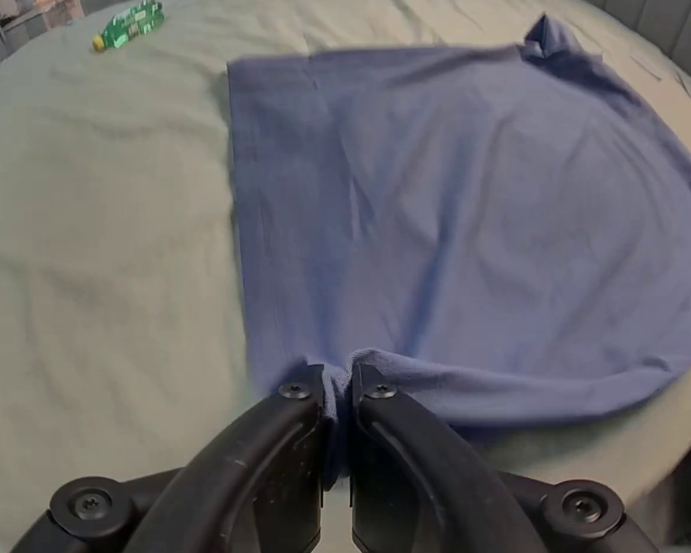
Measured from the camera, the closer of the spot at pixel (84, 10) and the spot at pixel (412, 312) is the spot at pixel (412, 312).
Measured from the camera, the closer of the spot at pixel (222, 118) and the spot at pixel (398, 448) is the spot at pixel (398, 448).
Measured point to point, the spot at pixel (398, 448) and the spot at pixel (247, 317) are 6 inches apart.
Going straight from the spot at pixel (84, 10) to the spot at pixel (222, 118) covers 175 inches.
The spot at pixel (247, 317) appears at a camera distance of 8 inches.
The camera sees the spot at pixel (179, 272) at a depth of 8 inches.
